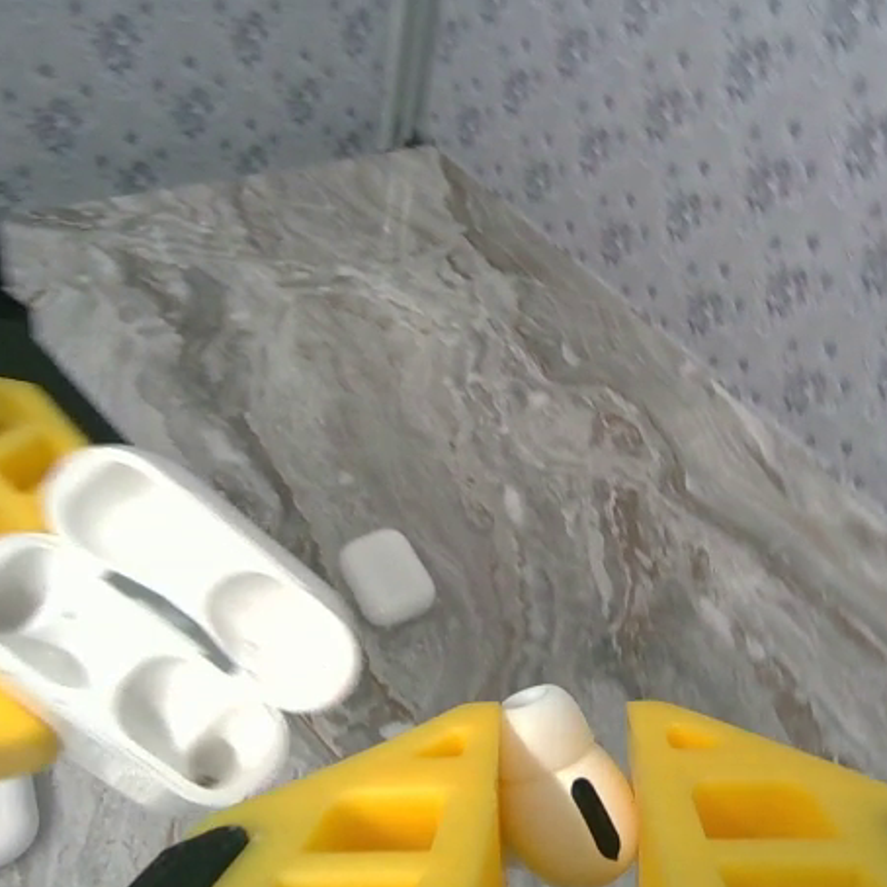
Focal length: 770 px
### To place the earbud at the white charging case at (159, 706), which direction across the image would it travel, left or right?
left

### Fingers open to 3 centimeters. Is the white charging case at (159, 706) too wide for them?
yes

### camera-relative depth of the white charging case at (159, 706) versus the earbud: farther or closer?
farther

